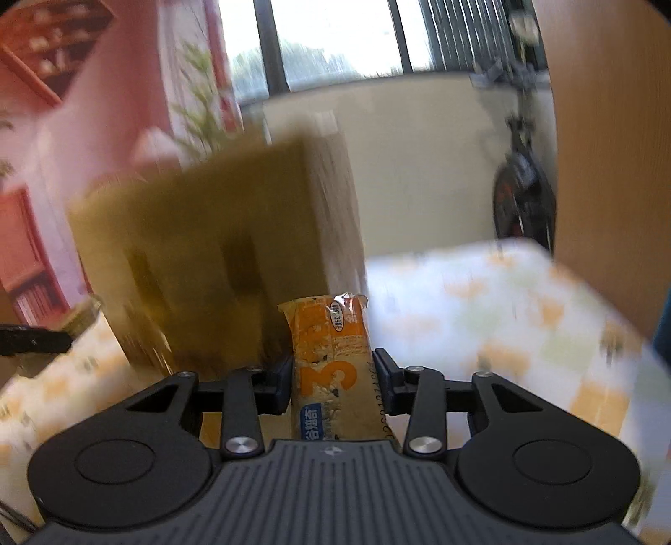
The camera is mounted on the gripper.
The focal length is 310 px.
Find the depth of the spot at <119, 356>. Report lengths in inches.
14.5 in
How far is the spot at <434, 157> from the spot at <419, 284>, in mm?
1320 mm
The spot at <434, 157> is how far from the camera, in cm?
149.8 cm
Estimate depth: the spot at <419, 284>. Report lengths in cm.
41.9 cm
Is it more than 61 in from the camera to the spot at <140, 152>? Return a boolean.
false
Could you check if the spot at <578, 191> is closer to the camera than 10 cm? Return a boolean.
false
